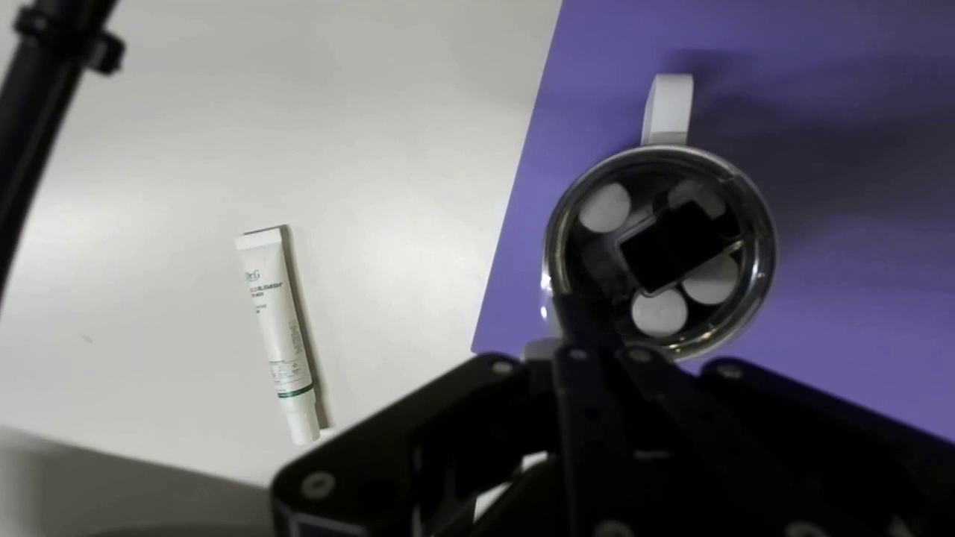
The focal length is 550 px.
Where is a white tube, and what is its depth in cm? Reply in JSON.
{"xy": [260, 245], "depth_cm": 35.2}
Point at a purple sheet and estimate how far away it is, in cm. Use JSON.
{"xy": [824, 109], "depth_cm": 27.3}
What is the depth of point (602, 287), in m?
0.23
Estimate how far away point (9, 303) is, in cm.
42.1
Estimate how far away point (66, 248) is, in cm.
39.8
